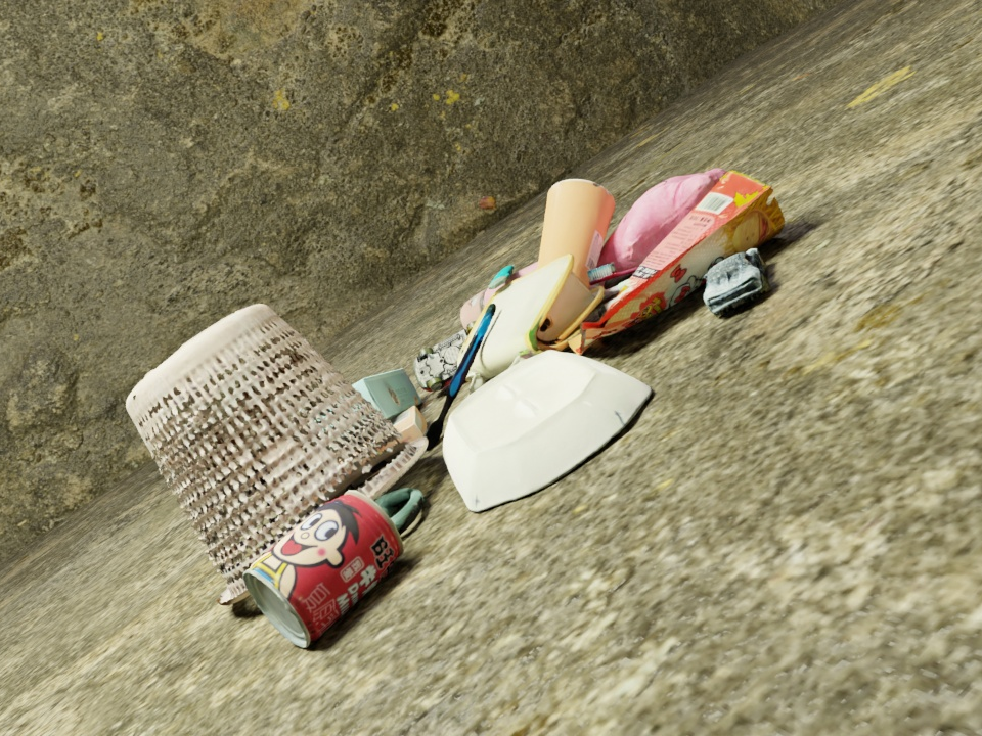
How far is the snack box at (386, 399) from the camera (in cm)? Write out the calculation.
Endpoints: (366, 377), (423, 437)
True size ≈ 9.3 cm
Size in pixels = √((423 - 366)² + (437 - 377)²) = 83 px
Focal length ≈ 940 px
Distance from the camera = focal length · true size / size in pixels = 940 · 9.3 / 83 = 105.3 cm
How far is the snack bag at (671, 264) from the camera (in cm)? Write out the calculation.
Endpoints: (748, 176), (580, 354)
True size ≈ 21.9 cm
Size in pixels = √((748 - 580)² + (354 - 176)²) = 245 px
Distance from the camera = focal length · true size / size in pixels = 940 · 21.9 / 245 = 84.0 cm
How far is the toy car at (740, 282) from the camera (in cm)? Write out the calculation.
Endpoints: (702, 295), (765, 270)
True size ≈ 5.5 cm
Size in pixels = √((765 - 702)² + (295 - 270)²) = 68 px
Distance from the camera = focal length · true size / size in pixels = 940 · 5.5 / 68 = 76.0 cm
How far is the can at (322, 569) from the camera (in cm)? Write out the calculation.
Endpoints: (266, 617), (384, 511)
True size ≈ 10.8 cm
Size in pixels = √((384 - 266)² + (617 - 511)²) = 159 px
Distance from the camera = focal length · true size / size in pixels = 940 · 10.8 / 159 = 63.8 cm
